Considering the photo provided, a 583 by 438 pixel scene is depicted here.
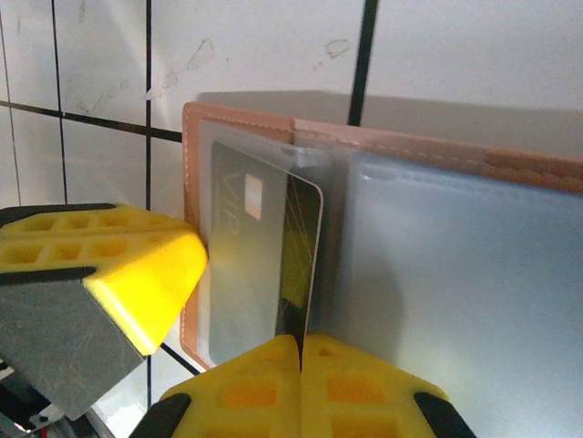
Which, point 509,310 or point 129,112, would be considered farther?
point 129,112

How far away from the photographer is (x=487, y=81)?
0.235 ft

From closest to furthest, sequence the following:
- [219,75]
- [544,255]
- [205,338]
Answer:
[544,255], [219,75], [205,338]

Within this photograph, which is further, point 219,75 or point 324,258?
point 219,75

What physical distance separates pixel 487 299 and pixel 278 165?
0.058 metres

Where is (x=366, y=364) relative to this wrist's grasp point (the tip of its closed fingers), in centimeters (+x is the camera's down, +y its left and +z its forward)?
(-0.6, -1.3, -2.0)

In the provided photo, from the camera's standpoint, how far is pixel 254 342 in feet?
0.366

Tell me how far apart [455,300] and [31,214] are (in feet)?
0.459

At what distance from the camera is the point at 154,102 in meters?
0.148

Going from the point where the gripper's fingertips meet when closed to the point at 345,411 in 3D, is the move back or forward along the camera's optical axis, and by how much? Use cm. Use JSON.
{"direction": "back", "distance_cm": 3.4}

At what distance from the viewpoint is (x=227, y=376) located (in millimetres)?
70

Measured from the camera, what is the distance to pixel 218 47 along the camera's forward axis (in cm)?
11.9

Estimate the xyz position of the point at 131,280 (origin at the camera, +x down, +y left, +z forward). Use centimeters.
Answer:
(1.7, 4.6, 10.4)

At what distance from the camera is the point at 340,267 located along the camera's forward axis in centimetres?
9.2

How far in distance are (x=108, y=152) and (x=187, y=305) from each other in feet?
0.295

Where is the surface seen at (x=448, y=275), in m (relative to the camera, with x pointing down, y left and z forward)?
(0.011, -0.033, 0.075)

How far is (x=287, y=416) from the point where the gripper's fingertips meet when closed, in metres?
0.036

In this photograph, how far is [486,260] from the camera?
0.071 metres

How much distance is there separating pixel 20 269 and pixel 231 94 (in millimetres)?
81

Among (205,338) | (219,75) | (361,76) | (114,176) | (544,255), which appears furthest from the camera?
(114,176)

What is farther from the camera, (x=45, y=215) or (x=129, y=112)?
(x=129, y=112)

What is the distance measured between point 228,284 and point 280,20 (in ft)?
0.269

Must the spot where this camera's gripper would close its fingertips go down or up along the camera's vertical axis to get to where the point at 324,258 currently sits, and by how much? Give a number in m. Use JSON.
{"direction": "up", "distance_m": 0.025}

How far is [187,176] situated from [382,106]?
3.13 inches

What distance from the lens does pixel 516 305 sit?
68mm

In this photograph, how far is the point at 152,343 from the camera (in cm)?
11.2

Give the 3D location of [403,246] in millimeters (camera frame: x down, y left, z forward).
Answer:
(5, -25, 81)
